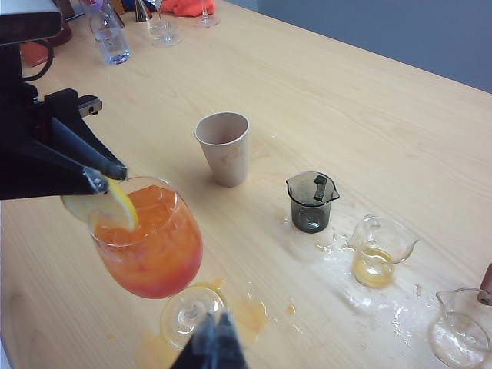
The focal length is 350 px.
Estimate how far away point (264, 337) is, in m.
0.375
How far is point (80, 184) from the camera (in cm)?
22.8
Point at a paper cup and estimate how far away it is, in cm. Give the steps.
Position in the image: (221, 132)
Endpoints: (221, 112), (221, 184)
Size in pixels = 184 - 112 = 72 px
Physical size ≈ 10.6 cm
Distance from the camera = focal length * physical size / size in pixels = 350 * 10.6 / 72 = 51.5 cm
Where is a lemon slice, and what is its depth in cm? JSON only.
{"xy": [113, 205], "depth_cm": 24.0}
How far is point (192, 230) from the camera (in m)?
0.271
